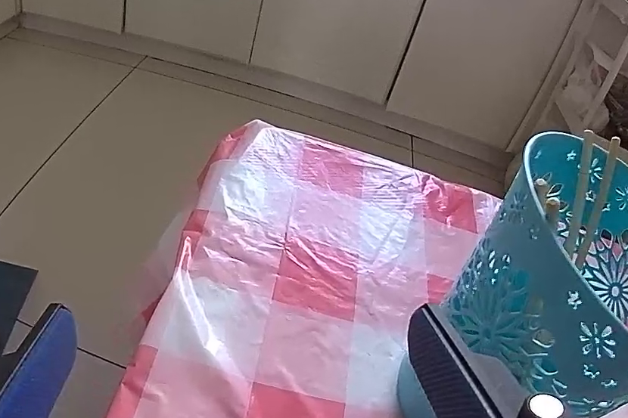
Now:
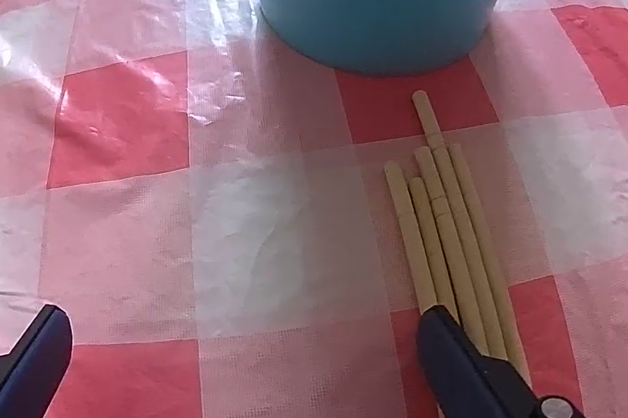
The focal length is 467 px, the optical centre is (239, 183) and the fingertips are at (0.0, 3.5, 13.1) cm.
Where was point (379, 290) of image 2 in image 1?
out of view
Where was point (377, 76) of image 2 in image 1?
out of view
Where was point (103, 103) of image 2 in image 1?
out of view
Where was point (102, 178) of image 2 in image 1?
out of view
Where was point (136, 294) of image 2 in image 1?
out of view
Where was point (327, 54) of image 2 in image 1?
out of view
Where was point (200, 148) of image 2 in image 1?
out of view
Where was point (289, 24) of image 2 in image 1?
[413, 415]
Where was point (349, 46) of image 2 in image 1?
out of view
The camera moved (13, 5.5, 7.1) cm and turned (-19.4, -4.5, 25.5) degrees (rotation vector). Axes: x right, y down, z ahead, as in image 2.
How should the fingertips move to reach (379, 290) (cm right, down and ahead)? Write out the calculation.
Same point in image 1: out of view, so can't triangulate
Depth ≈ 12.8 cm
Right of the camera ≈ 4.0 cm
Down from the camera ≈ 3.1 cm
Offset = (right, down, depth) − fingertips = (4.0, 3.1, 12.8) − (0.0, 3.5, 13.1) = (4.0, -0.4, -0.3) cm
Between the fingers? maybe
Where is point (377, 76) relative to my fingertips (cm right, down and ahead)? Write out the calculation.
Same point in image 1: out of view, so can't triangulate
Depth ≈ 16.3 cm
Right of the camera ≈ 5.0 cm
Down from the camera ≈ -3.9 cm
Offset = (right, down, depth) − fingertips = (5.0, -3.9, 16.3) − (0.0, 3.5, 13.1) = (5.0, -7.4, 3.2) cm
Between the fingers? no
